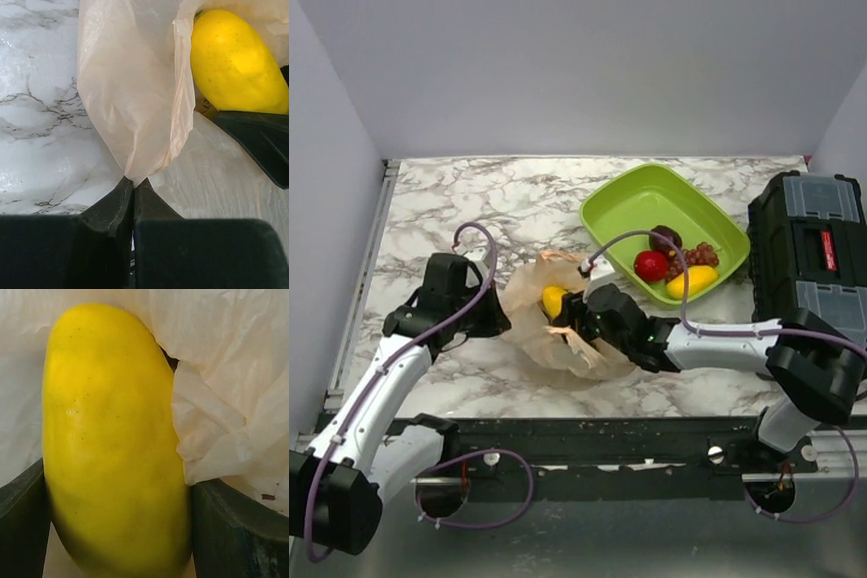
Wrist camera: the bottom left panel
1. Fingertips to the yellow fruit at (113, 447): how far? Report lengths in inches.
1.7
